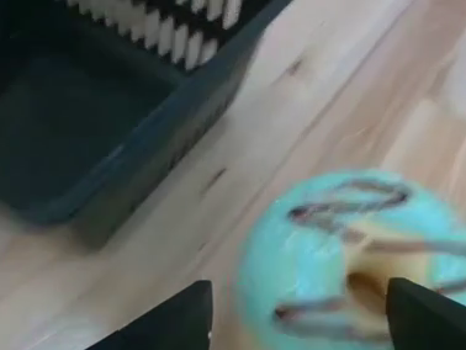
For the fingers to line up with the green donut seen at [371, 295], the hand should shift 2 centimeters to the right.
